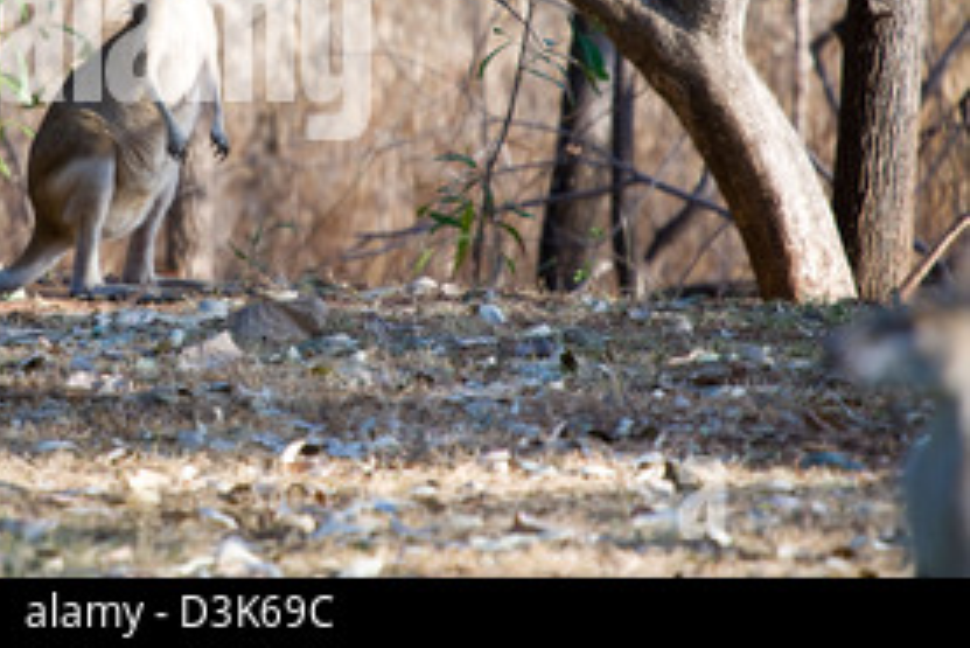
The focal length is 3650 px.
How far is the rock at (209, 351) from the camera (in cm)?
942.2
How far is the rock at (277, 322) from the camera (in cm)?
993.0
